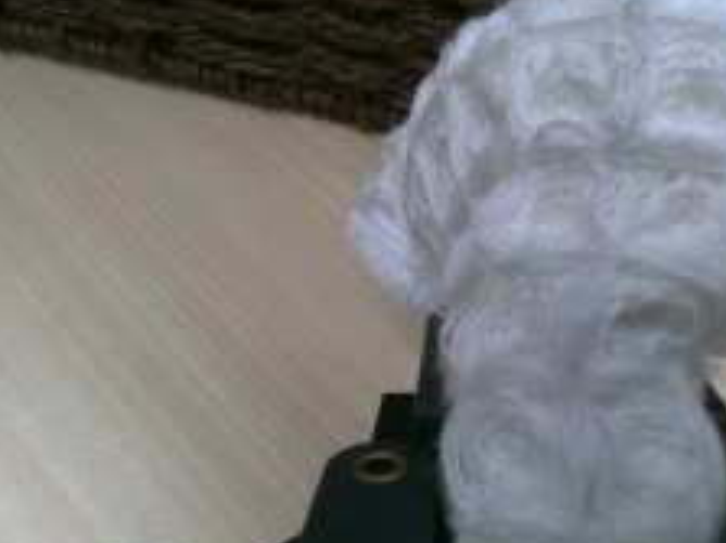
Judge whether pixel (118, 118) lies more than 9 cm away from the camera.
Answer:
yes
Which lies at the greater depth: the fabric @ (610, 317) or pixel (232, 408)? Answer in a sentence.
Answer:
It would be pixel (232, 408).
the depth at pixel (428, 157)? Tell me briefly.
Answer:
Roughly 8.9 cm from the viewpoint.
camera to pixel (294, 56) distance pls
Tell me briefly.
Answer:
Roughly 18.2 cm from the viewpoint.
